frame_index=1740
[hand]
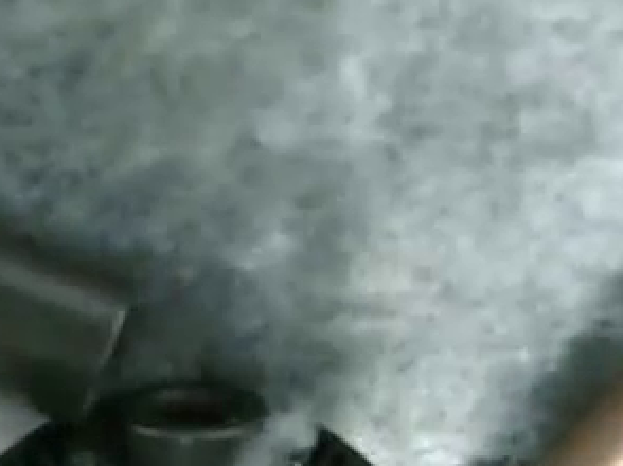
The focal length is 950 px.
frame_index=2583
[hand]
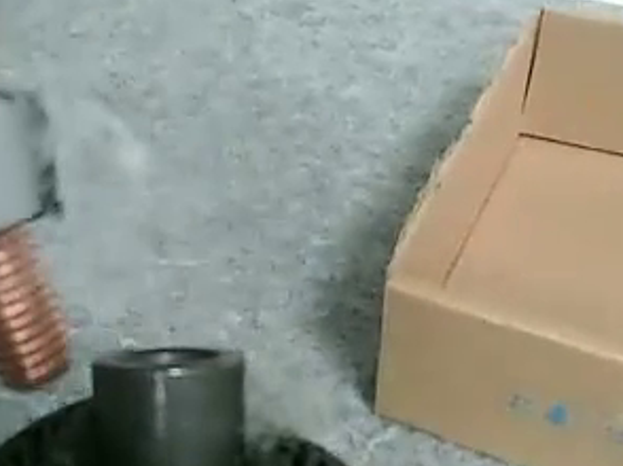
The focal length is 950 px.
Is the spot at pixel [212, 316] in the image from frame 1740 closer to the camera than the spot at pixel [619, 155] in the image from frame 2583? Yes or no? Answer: Yes.
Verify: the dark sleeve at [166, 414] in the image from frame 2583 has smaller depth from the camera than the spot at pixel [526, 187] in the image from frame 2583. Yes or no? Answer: Yes.
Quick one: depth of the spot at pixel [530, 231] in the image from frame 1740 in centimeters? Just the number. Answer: 12.0
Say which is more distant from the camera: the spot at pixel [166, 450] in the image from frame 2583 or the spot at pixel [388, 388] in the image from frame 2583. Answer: spot at pixel [388, 388] in the image from frame 2583
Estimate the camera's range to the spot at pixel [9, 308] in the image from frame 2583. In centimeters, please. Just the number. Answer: 10.4
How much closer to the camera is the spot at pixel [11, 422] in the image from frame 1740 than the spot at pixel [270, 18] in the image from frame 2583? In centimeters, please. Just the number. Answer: 32.0
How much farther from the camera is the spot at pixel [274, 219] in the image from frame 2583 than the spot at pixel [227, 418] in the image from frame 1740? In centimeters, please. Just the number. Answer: 21.8
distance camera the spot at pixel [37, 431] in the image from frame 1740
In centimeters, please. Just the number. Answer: 11.8
